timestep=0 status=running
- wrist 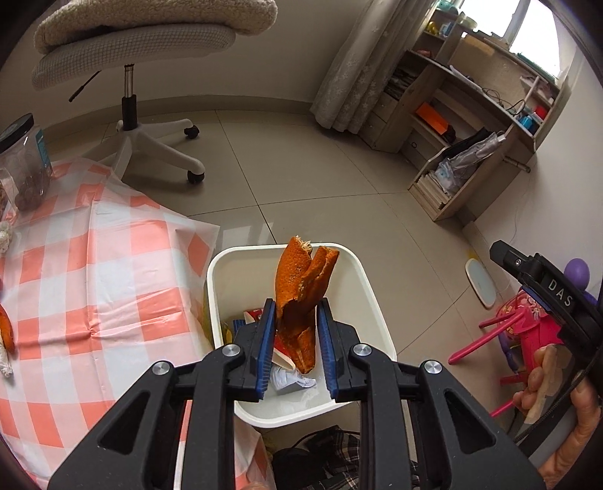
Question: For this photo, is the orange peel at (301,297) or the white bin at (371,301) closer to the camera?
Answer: the orange peel

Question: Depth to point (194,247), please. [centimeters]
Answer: roughly 34.5 cm

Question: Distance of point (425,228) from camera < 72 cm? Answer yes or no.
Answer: no

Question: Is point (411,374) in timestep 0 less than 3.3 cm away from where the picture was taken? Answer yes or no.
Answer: no

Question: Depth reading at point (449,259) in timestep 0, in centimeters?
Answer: roughly 93.1 cm

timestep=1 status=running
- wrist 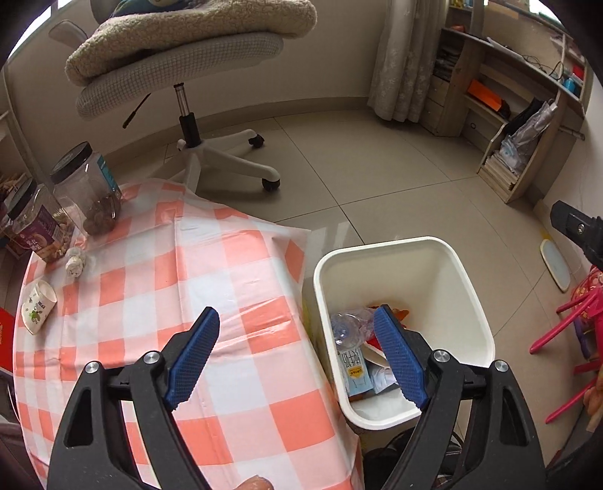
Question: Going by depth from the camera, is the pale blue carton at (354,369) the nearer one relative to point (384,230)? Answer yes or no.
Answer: yes

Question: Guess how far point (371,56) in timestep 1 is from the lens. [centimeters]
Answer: roughly 94.0 cm

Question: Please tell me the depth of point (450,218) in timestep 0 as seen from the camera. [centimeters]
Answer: roughly 118.0 cm

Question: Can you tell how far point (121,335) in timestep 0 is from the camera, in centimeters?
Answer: roughly 18.9 cm

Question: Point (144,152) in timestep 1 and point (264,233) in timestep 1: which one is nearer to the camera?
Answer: point (264,233) in timestep 1

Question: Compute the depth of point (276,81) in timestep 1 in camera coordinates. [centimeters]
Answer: roughly 97.3 cm

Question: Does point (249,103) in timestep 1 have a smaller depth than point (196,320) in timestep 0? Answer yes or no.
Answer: no

